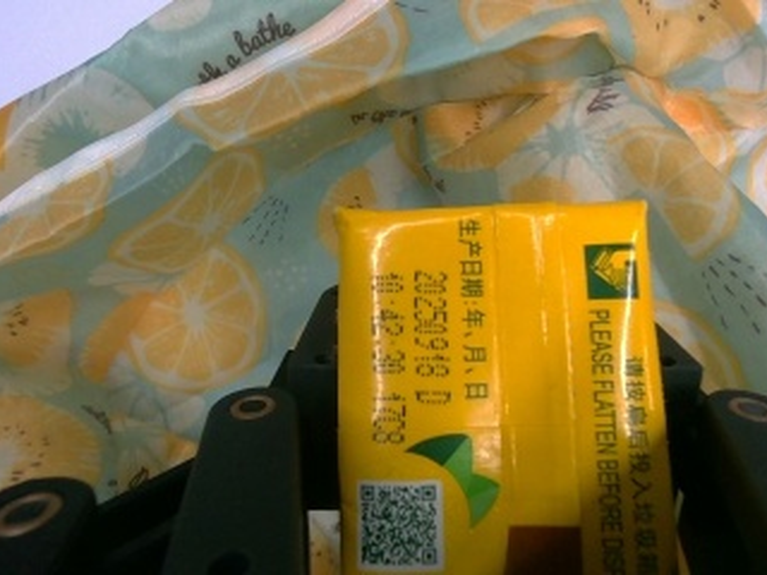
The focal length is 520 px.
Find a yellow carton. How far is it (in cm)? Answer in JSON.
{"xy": [492, 360], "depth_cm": 5.4}
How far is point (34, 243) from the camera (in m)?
0.107
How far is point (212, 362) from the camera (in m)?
0.166
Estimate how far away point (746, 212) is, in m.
0.106
